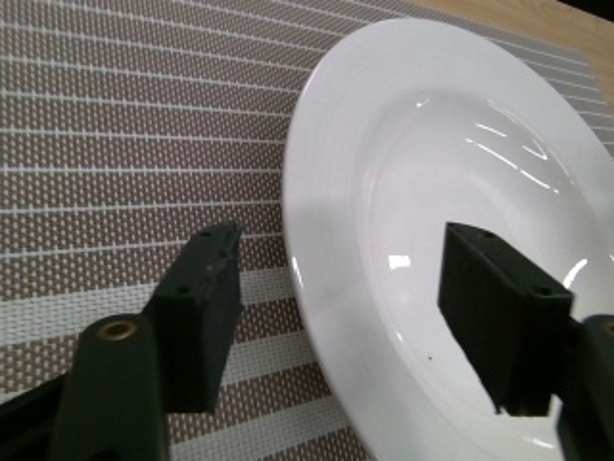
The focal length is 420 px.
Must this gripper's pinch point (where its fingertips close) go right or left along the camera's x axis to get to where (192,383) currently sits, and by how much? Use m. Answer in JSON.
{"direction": "left", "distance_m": 0.029}

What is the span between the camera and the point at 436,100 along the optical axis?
0.594 feet

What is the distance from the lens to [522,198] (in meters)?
0.208

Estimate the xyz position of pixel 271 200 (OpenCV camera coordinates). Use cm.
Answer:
(-1.3, -1.1, 15.4)

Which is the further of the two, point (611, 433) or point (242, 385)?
point (242, 385)

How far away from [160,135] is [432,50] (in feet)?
0.391

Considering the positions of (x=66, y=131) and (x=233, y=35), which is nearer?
(x=66, y=131)

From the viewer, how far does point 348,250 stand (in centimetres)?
12.9

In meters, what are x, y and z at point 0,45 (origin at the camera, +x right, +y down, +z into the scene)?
(-0.095, -0.057, 0.127)

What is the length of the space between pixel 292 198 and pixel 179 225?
42 mm

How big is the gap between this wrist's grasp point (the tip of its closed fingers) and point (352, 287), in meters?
0.015

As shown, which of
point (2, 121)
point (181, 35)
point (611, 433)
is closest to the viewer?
point (611, 433)

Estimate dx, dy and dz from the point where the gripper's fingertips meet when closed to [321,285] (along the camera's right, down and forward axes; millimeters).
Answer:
(-5, 7, 1)

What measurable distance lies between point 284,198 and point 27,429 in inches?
2.94

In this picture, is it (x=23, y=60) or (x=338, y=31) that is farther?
(x=338, y=31)

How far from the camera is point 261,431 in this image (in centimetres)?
12.5

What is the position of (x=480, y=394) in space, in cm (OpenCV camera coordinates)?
(6.8, 6.4, 16.2)

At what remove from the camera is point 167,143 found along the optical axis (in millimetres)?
143

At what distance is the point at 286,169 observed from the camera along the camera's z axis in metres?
0.118

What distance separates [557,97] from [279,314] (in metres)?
0.184

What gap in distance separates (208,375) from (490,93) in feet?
0.599

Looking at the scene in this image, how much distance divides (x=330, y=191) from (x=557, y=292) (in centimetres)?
7.5

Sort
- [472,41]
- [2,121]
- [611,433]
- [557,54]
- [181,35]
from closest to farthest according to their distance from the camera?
1. [611,433]
2. [2,121]
3. [181,35]
4. [472,41]
5. [557,54]

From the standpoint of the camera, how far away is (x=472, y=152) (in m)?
0.199

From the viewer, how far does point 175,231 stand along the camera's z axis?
134mm

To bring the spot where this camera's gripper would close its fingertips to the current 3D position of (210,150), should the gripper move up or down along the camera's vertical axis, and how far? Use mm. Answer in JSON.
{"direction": "up", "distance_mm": 36}

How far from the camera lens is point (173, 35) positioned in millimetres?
159
